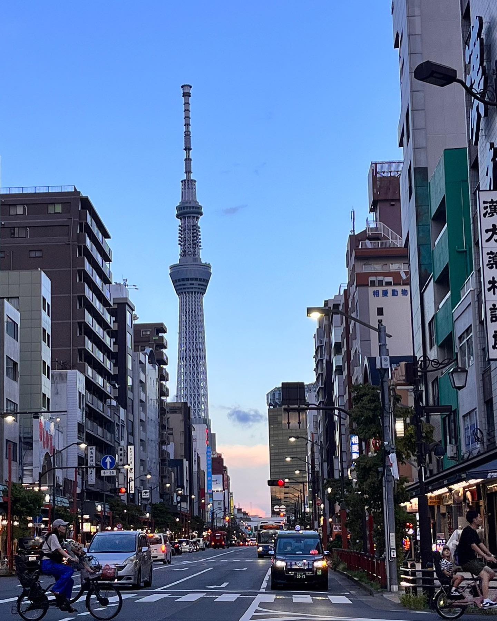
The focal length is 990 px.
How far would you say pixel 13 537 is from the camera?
2376 inches

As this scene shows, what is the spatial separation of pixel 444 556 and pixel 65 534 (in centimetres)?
790

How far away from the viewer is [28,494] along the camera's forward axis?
6069 cm

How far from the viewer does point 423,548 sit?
85.6 ft

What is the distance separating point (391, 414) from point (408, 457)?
4.78 m

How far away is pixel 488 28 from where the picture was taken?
125ft

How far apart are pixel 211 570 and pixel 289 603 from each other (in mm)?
26810

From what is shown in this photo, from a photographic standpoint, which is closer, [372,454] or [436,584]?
[436,584]

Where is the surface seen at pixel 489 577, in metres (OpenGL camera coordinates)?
(4.38, -4.86, -18.03)

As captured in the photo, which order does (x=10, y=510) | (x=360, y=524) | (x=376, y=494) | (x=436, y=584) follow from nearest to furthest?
(x=436, y=584) < (x=376, y=494) < (x=360, y=524) < (x=10, y=510)

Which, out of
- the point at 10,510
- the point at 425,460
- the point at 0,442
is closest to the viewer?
the point at 425,460

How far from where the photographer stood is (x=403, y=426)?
36000 mm

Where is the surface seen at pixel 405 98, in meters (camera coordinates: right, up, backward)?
(11.13, 15.07, -70.25)

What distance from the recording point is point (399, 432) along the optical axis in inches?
1385

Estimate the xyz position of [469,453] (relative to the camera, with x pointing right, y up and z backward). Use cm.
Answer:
(1051, -678, -4706)

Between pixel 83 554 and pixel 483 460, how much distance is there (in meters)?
22.1

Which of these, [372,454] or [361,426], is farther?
[372,454]

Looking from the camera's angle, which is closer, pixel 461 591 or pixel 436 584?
pixel 461 591

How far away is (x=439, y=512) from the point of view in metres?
60.6

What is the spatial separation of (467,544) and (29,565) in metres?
10.7

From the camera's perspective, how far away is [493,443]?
138 ft

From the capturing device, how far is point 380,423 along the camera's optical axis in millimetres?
38469

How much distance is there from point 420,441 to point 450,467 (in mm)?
20817
